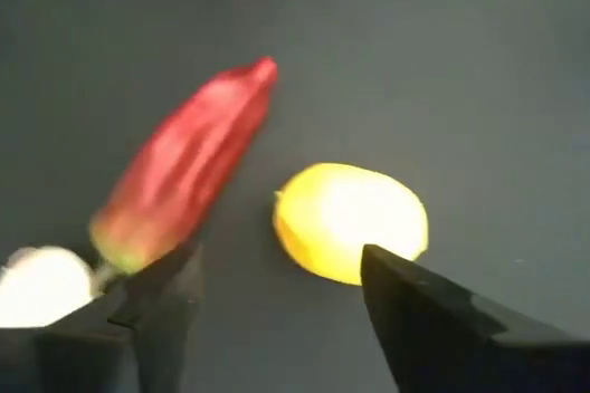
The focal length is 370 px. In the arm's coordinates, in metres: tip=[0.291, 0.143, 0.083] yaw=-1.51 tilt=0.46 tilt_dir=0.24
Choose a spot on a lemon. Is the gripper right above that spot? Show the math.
Lemon: pixel (351, 219)
Spot straight below the gripper: (287, 246)
Error right in the picture ≈ 0.027 m
Error up in the picture ≈ 0.012 m
Picture right, in the arm's axes = (cos(yaw), sin(yaw)) = (cos(-1.51), sin(-1.51)) = (0.061, -0.998)
Picture up, in the arm's axes = (-sin(yaw), cos(yaw)) = (0.998, 0.061)
Move = error right × picture right + error up × picture up = 0.027 × (0.061, -0.998) + 0.012 × (0.998, 0.061) = (0.014, -0.026) m
Goal = tip + move = (0.291, 0.143) + (0.014, -0.026) = (0.305, 0.117) m
Distance to move = √(0.014² + (-0.026)²) = 0.030 m
Lined up (within 0.02 m)? 0.030 ≥ 0.02, so no
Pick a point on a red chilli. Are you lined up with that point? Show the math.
Red chilli: pixel (190, 159)
Spot straight below the gripper: (287, 246)
Error right in the picture ≈ -0.046 m
Error up in the picture ≈ 0.041 m
Picture right, in the arm's axes = (cos(yaw), sin(yaw)) = (cos(-1.51), sin(-1.51)) = (0.061, -0.998)
Picture up, in the arm's axes = (-sin(yaw), cos(yaw)) = (0.998, 0.061)
Move = error right × picture right + error up × picture up = -0.046 × (0.061, -0.998) + 0.041 × (0.998, 0.061) = (0.038, 0.048) m
Goal = tip + move = (0.291, 0.143) + (0.038, 0.048) = (0.329, 0.191) m
Distance to move = √(0.038² + 0.048²) = 0.061 m
Lined up (within 0.02 m)? 0.061 ≥ 0.02, so no
